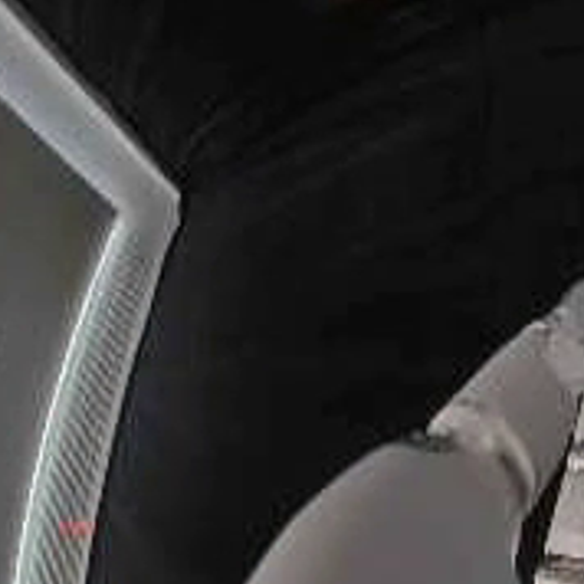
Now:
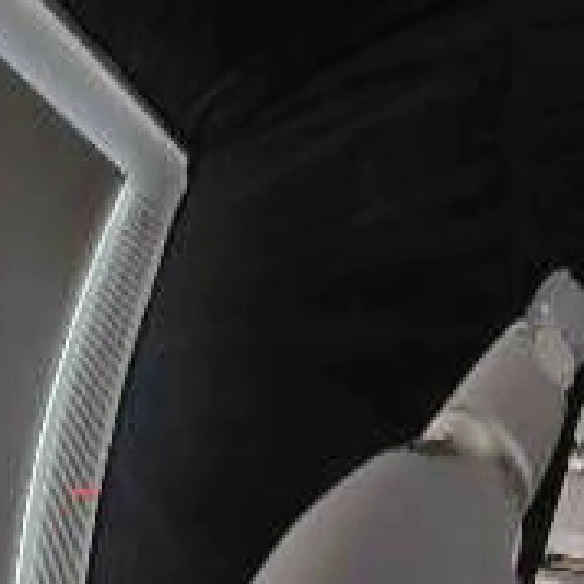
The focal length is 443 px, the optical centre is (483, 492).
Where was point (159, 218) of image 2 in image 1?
[152, 254]
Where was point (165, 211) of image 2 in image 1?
[158, 247]
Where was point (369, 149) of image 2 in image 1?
[358, 184]
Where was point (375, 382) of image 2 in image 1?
[368, 415]
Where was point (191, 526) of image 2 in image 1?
[187, 561]
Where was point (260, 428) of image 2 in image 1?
[255, 462]
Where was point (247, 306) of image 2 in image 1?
[240, 342]
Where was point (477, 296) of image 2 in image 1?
[466, 328]
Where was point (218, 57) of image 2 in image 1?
[209, 94]
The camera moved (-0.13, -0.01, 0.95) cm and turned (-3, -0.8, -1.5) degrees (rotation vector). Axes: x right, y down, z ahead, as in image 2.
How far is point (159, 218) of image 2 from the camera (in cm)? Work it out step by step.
In image 1: (152, 254)
Lens distortion: too large to triangulate
Estimated depth: about 131.8 cm
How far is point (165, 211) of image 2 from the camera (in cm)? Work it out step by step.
In image 1: (158, 247)
Lens distortion: too large to triangulate
Estimated depth: about 133.8 cm
